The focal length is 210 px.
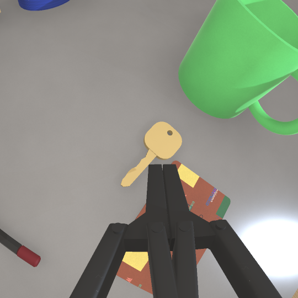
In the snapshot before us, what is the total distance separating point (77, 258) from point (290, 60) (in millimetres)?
168

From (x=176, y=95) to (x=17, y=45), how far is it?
0.147 metres

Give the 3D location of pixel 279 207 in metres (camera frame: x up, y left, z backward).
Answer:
(-0.052, -0.115, -0.152)

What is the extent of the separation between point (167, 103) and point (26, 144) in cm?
10.5

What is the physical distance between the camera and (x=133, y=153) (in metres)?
0.137

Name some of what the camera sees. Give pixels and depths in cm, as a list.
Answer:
- key (156,148): 13.7 cm
- mug (249,61): 9.9 cm

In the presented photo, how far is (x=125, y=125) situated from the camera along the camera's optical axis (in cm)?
14.1

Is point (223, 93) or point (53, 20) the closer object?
point (223, 93)

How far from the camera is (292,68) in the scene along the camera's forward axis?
93 millimetres

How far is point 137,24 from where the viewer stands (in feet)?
0.569

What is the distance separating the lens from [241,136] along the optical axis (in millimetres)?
162

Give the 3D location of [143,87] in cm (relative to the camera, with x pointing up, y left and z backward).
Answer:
(4.8, 0.4, -15.4)

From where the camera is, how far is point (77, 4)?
6.60 inches

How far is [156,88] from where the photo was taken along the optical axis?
0.155 m

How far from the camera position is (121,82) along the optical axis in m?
0.151

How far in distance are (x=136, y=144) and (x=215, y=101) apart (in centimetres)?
6.5
